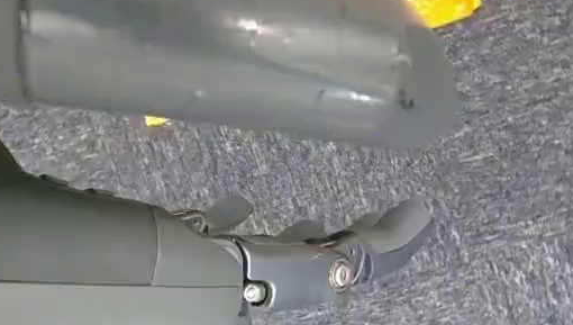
> Depth reading at point (507, 120)?
A: 32.7 centimeters
B: 62.7 centimeters
C: 120.3 centimeters
D: 230.7 centimeters
B
> point (526, 92) further than 30 centimeters from cam
A: Yes
B: No
A
> Going by depth from the camera, is point (202, 144) the nearer one relative to point (517, 36)?
A: Yes
B: No
B
> Please tell me the depth of point (437, 206) as seen from the camera.
A: 66.2 centimeters
B: 32.3 centimeters
C: 7.7 centimeters
D: 15.8 centimeters
A
> does point (473, 191) exceed 30 centimeters in distance from the camera
A: No
B: Yes
B
